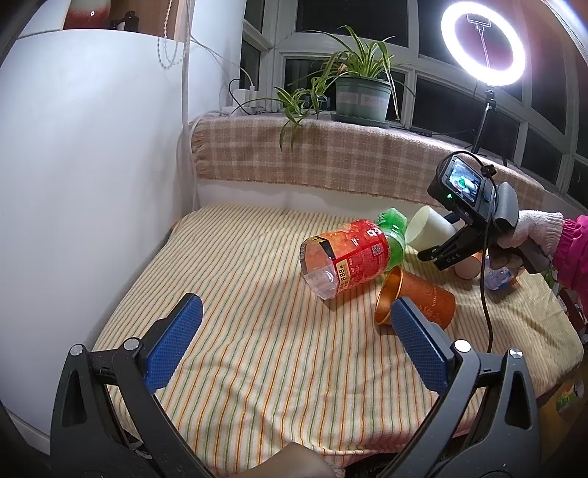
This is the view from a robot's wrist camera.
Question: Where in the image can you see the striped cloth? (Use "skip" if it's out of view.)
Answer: column 239, row 294

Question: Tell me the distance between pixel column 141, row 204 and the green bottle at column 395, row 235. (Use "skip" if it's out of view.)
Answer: 0.436 metres

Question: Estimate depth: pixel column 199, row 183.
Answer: 0.490 metres

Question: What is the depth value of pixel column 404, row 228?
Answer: 0.350 metres

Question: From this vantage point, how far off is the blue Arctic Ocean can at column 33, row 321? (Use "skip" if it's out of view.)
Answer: skip

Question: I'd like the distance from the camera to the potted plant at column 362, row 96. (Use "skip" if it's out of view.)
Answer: 0.427 metres

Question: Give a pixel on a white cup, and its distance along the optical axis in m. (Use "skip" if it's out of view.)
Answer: column 428, row 228, 0.289 metres

